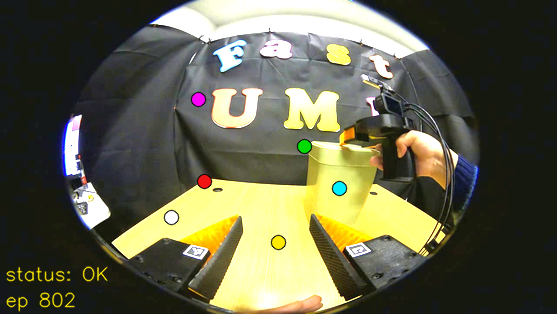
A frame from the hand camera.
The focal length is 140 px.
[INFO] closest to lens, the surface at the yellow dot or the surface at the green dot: the surface at the yellow dot
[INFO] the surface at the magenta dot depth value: 72.4 cm
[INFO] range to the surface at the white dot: 34.2 cm
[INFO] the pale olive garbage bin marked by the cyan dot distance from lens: 34.3 cm
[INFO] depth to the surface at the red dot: 72.3 cm
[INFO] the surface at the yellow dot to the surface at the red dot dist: 59.5 cm
